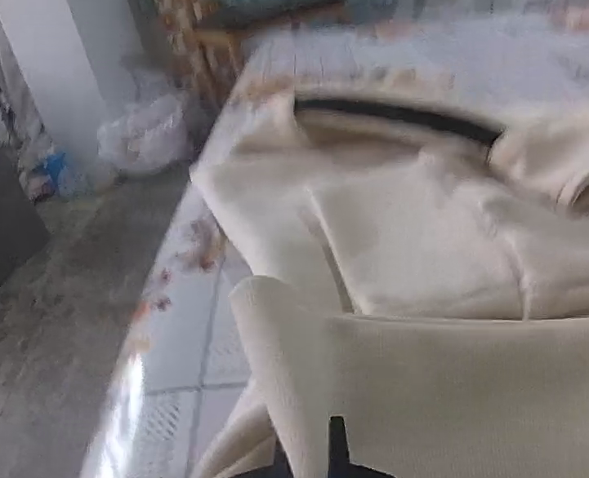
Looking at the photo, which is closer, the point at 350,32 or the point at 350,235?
the point at 350,235

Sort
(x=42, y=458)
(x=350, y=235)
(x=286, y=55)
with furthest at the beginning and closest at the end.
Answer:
1. (x=42, y=458)
2. (x=286, y=55)
3. (x=350, y=235)

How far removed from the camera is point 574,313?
16.8 centimetres

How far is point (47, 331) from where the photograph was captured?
1.064 m

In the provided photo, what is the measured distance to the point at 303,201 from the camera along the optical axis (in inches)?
9.90

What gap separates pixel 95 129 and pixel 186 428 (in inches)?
65.78

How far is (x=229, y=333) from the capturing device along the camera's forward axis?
216 mm

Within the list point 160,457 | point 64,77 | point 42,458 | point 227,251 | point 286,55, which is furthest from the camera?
point 64,77

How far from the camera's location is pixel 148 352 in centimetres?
22.2

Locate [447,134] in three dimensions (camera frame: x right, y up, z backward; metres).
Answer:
(0.081, 0.058, -0.260)

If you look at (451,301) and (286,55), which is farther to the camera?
(286,55)

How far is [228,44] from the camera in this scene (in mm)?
1319

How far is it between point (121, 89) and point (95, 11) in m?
0.314

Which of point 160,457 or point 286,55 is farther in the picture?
point 286,55

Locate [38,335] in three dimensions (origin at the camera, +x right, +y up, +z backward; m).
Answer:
(-0.606, -0.210, -1.061)

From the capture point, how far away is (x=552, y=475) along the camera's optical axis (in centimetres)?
11.6

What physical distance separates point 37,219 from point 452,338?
1.476 meters

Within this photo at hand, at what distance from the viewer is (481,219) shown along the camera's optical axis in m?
0.204

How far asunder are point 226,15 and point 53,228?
2.885 ft

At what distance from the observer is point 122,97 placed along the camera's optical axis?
1.721m

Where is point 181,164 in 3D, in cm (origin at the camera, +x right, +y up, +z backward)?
(-36.5, 24.9, -160.2)

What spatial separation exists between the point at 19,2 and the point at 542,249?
69.93 inches

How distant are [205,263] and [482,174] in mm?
153
